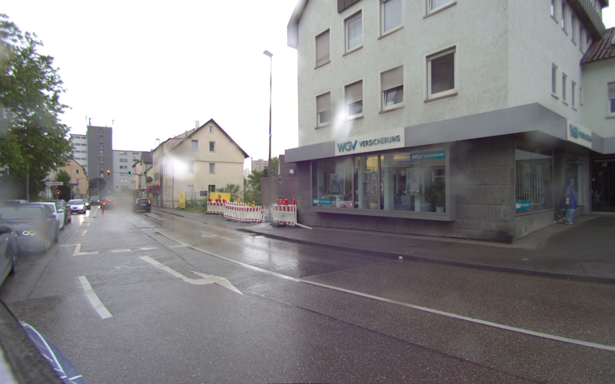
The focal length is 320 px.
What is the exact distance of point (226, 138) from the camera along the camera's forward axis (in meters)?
44.3

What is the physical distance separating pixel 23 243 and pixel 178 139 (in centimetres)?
4394

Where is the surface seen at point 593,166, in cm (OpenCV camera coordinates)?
(1311, -107, 1440)

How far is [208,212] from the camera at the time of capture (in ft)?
92.4

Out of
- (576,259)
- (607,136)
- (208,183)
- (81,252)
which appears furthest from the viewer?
(208,183)

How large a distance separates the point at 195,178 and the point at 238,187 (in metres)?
6.33

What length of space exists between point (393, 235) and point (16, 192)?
36276 millimetres

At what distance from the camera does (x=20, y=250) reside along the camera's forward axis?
8.45m

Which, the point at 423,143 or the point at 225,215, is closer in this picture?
the point at 423,143

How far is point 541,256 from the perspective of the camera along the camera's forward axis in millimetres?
7265

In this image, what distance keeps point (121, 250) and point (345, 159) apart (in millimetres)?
8622

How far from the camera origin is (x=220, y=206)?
1082 inches

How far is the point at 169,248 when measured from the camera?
9.99 metres

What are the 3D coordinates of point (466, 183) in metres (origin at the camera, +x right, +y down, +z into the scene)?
(4.94, -0.21, 9.65)

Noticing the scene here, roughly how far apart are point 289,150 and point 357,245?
23.7ft

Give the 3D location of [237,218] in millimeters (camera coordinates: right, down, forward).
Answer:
(-4563, 1879, 22242)

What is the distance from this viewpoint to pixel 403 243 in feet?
32.4

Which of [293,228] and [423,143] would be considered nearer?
[423,143]

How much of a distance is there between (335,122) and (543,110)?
25.3 feet

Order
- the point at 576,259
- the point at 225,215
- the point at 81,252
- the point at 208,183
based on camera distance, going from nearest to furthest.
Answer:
1. the point at 576,259
2. the point at 81,252
3. the point at 225,215
4. the point at 208,183

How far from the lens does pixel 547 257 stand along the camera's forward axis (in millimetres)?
7248

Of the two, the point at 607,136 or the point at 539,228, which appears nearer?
the point at 539,228

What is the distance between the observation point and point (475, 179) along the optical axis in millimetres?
9431
